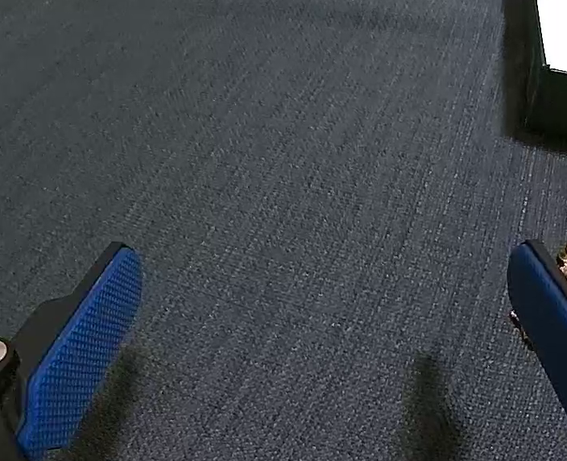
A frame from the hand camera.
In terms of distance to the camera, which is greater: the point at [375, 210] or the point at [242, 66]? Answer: the point at [242, 66]
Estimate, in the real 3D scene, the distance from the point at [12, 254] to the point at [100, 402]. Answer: 7.7 centimetres
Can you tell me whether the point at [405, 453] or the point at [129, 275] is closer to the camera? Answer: the point at [129, 275]
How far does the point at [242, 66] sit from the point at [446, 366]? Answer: 16.4 centimetres
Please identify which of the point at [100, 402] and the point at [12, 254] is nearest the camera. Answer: the point at [100, 402]
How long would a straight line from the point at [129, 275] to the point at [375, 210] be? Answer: 10.0 centimetres
